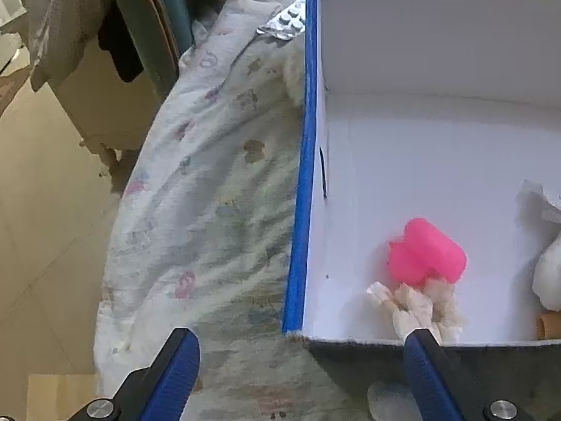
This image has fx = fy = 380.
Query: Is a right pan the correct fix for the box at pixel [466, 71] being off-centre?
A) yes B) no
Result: A)
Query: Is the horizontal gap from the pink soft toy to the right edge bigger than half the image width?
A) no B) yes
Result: A)
